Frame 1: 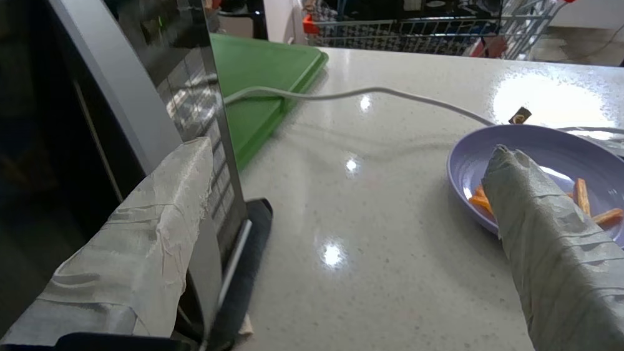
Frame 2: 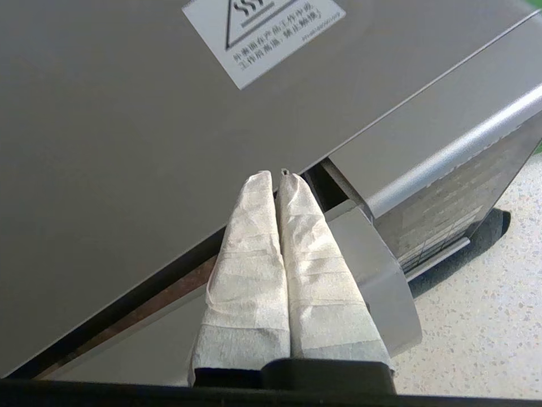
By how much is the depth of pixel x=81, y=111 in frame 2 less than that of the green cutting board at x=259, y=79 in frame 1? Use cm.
42.5 cm.
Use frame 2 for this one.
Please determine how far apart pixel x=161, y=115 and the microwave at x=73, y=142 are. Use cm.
About 5.2 cm.
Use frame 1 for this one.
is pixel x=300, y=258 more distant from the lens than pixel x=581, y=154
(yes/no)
No.
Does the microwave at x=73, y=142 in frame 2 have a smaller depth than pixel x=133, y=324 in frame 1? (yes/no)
No.
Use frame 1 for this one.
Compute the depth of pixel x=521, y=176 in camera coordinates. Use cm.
About 10.8 cm.
